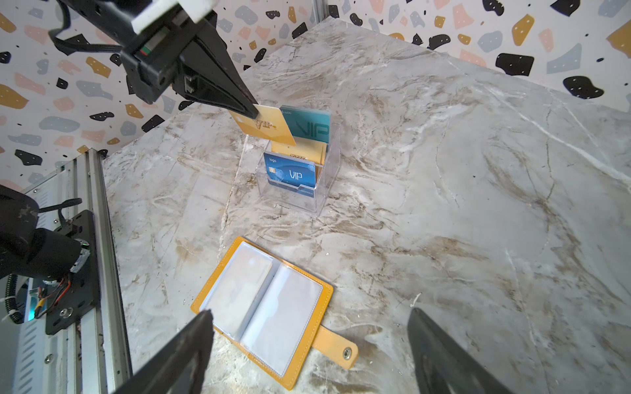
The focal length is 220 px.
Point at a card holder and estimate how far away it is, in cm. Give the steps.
Pixel: (268, 312)
Opposite edges: (219, 264), (347, 368)
Span in pixels = √((347 - 219)² + (368 - 264)²) = 165 px
Real span ≈ 19.8 cm
Depth = focal length · real span / span in pixels = 220 · 19.8 / 165 = 26.4 cm
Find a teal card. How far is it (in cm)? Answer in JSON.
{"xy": [307, 122], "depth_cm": 32.9}
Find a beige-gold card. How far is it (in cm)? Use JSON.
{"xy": [268, 127], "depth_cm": 25.8}
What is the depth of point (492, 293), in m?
0.233
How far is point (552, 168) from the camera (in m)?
0.287
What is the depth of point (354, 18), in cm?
60.9
